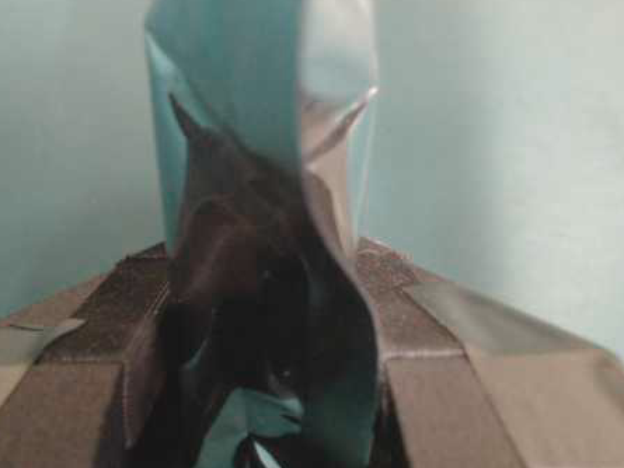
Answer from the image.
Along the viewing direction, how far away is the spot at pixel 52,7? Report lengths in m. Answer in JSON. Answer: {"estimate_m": 0.170}
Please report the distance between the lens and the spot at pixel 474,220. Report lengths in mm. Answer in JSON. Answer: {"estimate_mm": 160}
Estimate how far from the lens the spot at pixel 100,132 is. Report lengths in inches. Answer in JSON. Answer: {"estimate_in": 6.2}
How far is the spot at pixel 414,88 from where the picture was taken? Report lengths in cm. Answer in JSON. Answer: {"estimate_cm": 17.2}
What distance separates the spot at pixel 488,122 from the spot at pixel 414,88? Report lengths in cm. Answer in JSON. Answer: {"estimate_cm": 1.6}
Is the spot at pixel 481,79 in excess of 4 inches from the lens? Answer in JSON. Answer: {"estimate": true}
